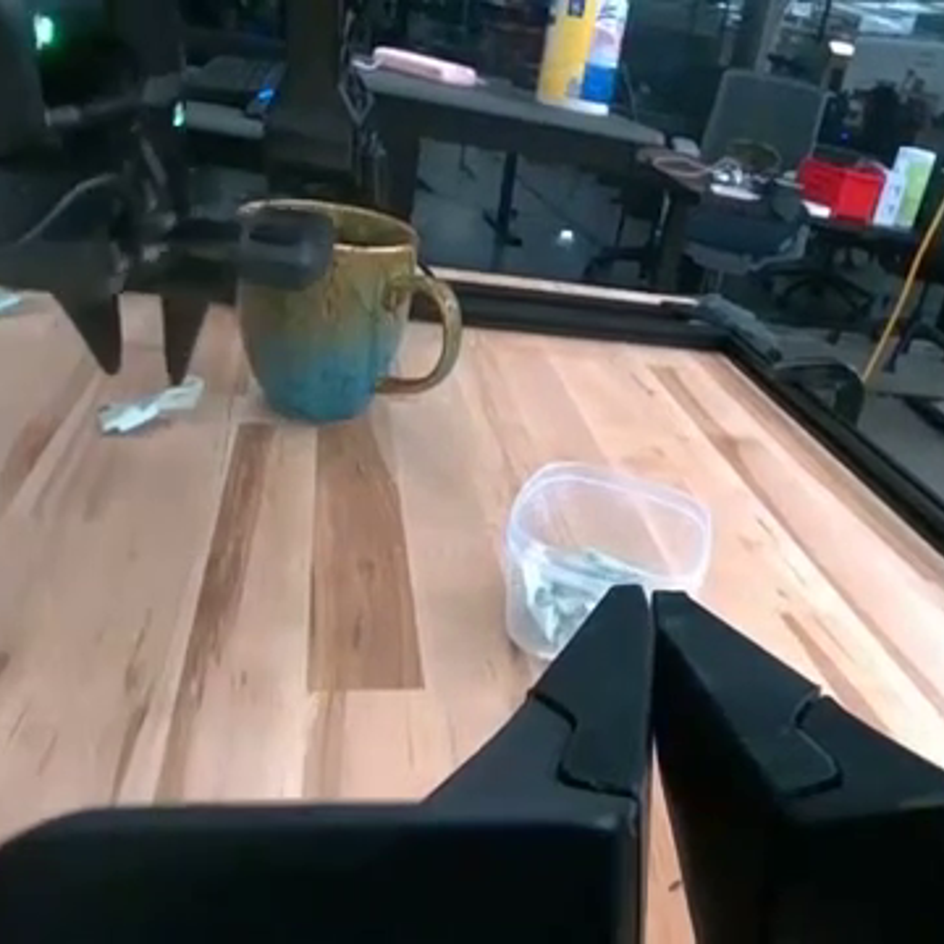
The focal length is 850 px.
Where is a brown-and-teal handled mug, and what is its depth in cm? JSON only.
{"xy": [321, 329], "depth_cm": 47.0}
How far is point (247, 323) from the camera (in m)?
0.485
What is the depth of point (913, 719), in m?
0.366
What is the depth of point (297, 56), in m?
0.576
